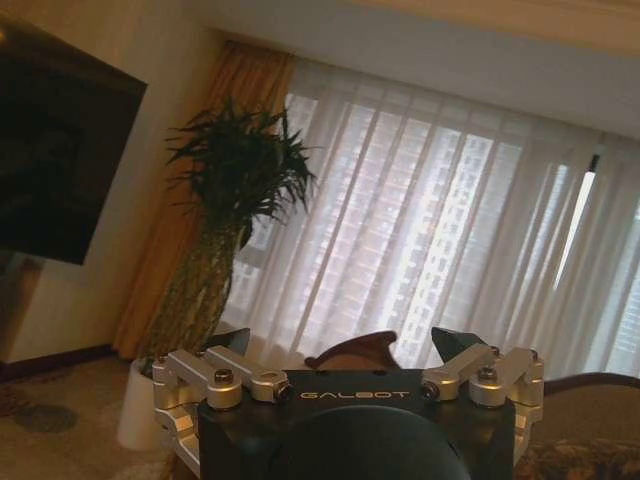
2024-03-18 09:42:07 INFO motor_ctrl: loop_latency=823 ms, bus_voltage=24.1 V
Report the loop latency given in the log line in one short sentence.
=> The loop latency is 823 ms.
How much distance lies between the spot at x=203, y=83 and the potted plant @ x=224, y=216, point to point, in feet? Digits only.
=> 4.1
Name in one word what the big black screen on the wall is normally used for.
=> Viewing
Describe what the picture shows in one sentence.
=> A tilted view from above a robot gripper shows a room with a tall potted plant, a wall-mounted black screen, and a window covered by sheer curtains with tall buildings outside.
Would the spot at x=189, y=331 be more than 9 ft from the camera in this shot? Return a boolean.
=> false
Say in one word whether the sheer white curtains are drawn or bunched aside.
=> Drawn
